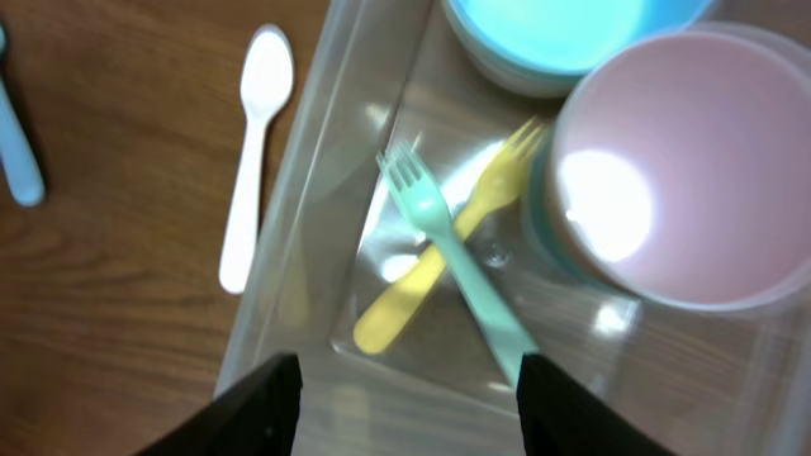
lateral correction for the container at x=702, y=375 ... Right.
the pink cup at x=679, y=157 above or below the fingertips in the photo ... Above.
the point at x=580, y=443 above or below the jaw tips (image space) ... Below.
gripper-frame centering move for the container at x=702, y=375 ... Right: 0.159 m, then down: 0.090 m.
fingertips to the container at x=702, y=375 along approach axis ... 0.093 m.
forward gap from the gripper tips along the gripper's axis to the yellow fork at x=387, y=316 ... 0.119 m.
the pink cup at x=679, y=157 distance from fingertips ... 0.093 m.
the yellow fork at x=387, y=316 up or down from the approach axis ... Down.
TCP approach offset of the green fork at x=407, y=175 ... 0.156 m.
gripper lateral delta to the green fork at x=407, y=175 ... Right: 0.002 m.
